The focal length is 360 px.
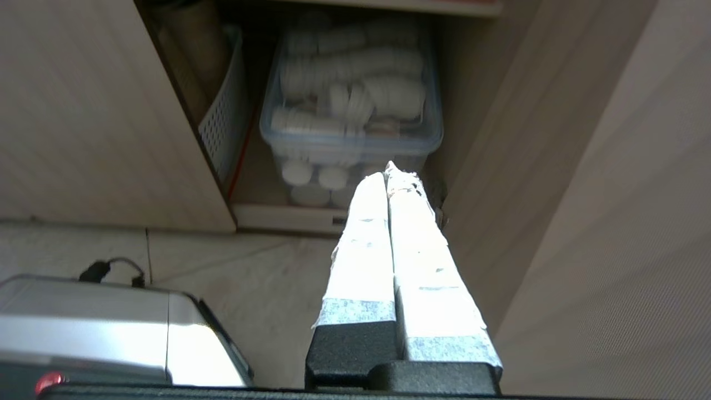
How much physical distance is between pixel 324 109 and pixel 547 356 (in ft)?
1.577

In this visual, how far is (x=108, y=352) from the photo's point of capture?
0.426m

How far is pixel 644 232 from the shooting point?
238 mm

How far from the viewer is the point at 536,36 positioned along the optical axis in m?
0.351

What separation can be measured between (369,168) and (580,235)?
0.390m

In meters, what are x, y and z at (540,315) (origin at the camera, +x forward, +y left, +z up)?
(0.361, -0.187, -0.116)

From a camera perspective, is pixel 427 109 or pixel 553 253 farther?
pixel 427 109

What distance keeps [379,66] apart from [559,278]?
0.511m

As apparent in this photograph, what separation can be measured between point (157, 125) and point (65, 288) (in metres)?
0.239

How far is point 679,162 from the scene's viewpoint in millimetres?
212

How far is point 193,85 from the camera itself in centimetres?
62.8

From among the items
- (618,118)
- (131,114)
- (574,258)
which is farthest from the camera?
(131,114)

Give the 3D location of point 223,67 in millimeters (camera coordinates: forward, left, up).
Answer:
(702, 264, 263)

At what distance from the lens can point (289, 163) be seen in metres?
0.644

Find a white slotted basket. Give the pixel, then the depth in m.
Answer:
[225,119], 0.703 m

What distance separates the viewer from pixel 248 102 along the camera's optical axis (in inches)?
33.22

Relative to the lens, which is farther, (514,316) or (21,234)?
(21,234)

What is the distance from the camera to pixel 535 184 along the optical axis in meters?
0.362
